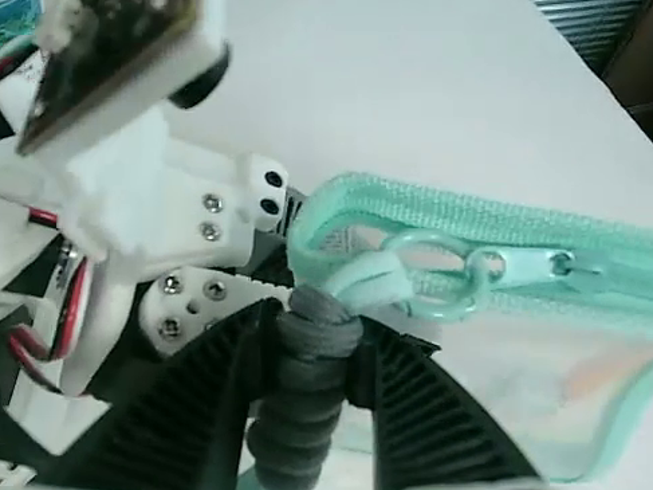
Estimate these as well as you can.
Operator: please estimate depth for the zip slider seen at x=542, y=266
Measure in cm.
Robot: 14.2
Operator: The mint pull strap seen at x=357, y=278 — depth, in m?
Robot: 0.130
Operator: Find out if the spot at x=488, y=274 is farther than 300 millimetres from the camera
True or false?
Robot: False
